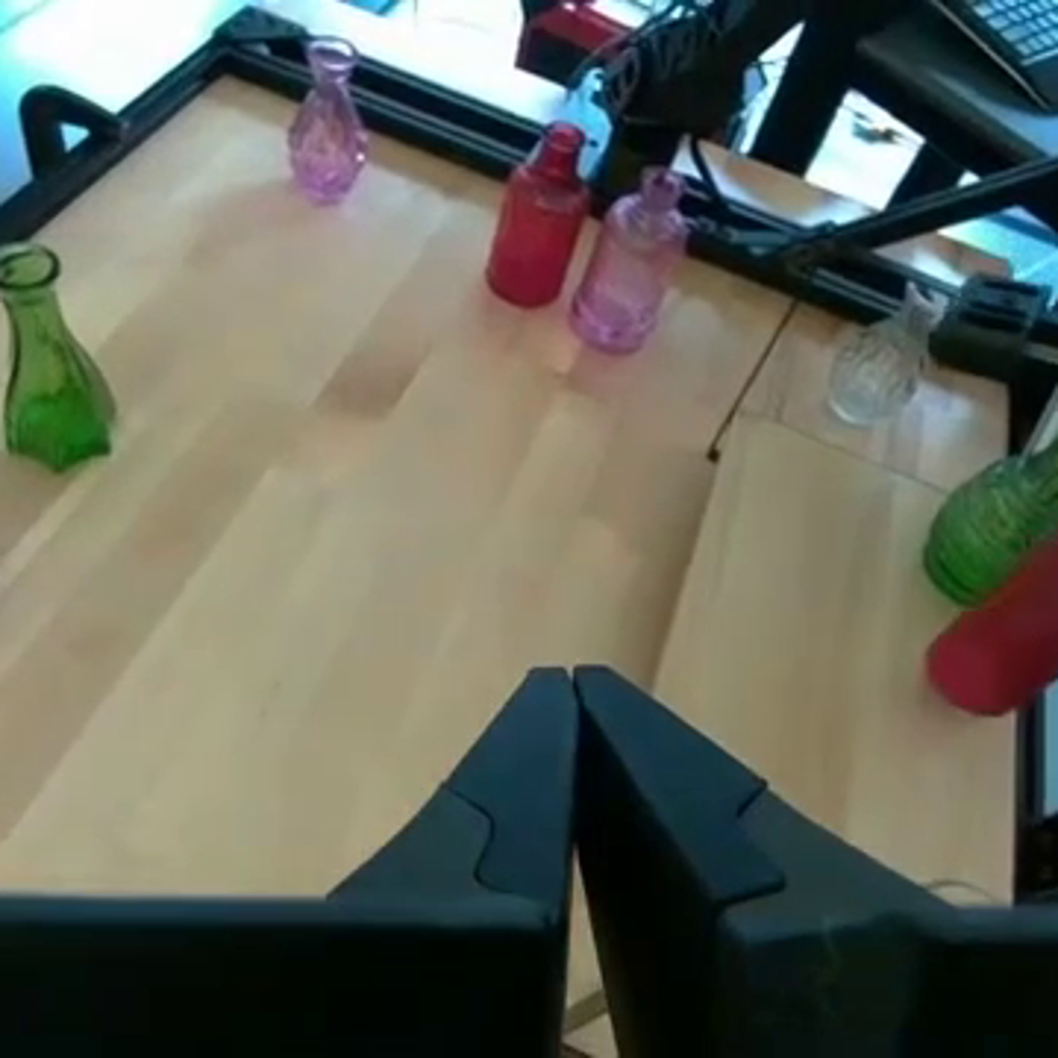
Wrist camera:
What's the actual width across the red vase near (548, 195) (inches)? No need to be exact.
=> 2
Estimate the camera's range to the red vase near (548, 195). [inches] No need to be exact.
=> 26
